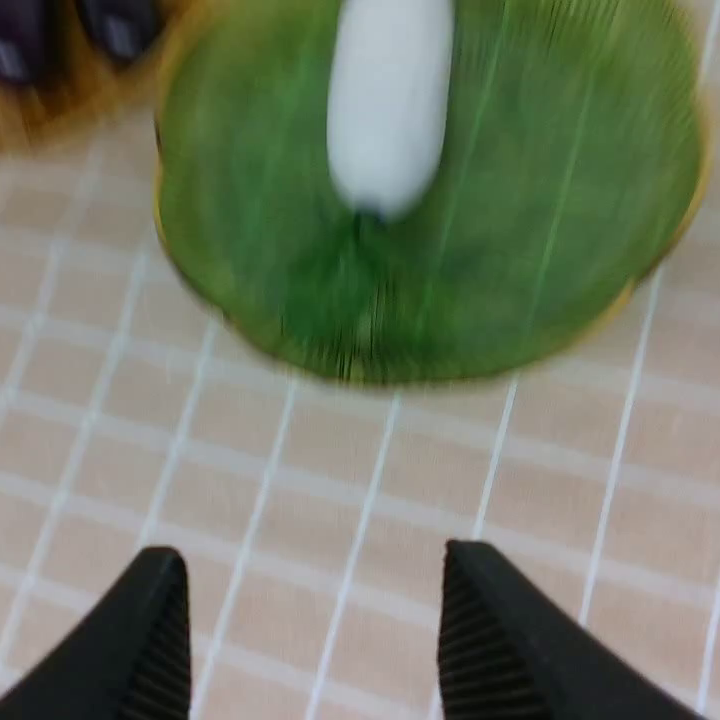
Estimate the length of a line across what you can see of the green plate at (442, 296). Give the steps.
True size ≈ 22.7 cm
Edge pixels: (157, 192), (701, 192)
Size in the image = 701 − 157 = 544 px
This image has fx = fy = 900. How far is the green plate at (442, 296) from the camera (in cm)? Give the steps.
Distance from the camera = focal length × true size ÷ size in the image = 900 × 22.7 ÷ 544 = 37.6 cm
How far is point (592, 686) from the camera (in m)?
0.080
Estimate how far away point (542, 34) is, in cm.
41.6
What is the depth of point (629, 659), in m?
0.348
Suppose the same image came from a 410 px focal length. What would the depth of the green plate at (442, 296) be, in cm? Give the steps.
Distance from the camera = focal length × true size ÷ size in the image = 410 × 22.7 ÷ 544 = 17.1 cm
